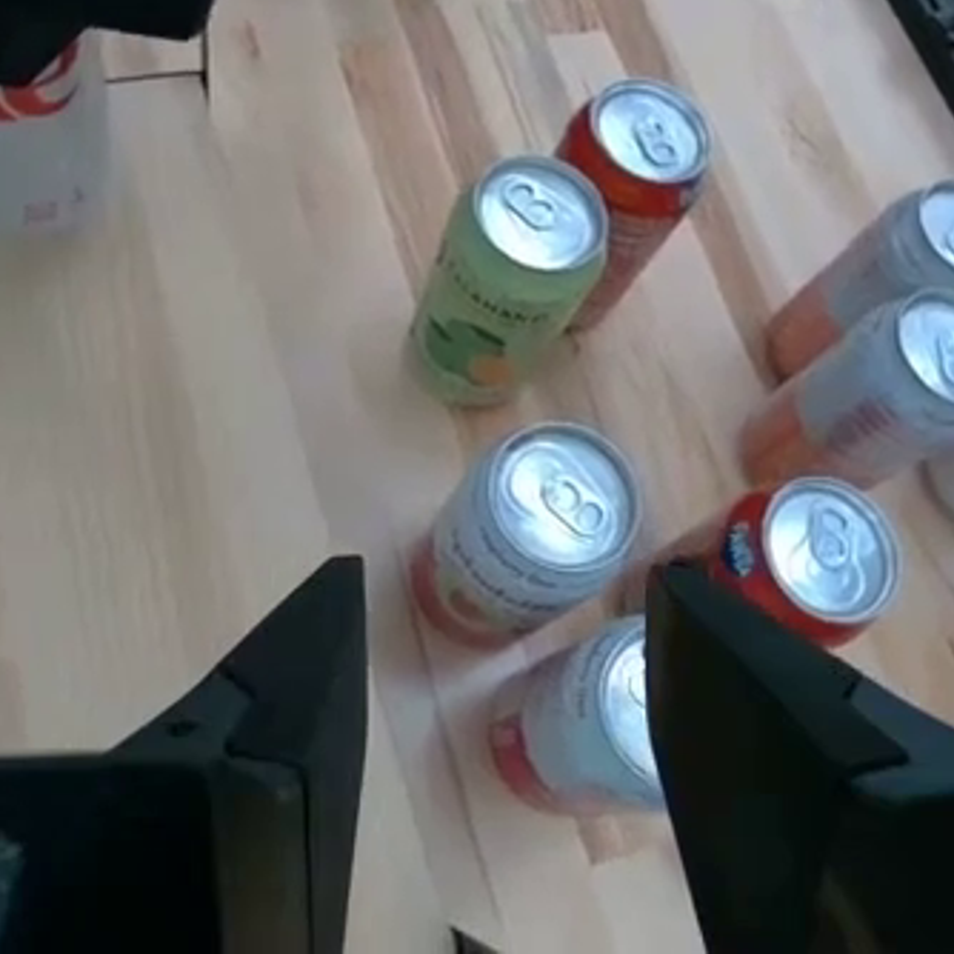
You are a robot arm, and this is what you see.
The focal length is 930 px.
Give me the range from the camera to the silver-topped can at pixel column 521, row 552. I need it in millimetres. A rough figure will do.
approximately 312mm

Would you mind estimating how wide the silver-topped can at pixel column 521, row 552 is in millimetres? A rough figure will do.
approximately 58mm

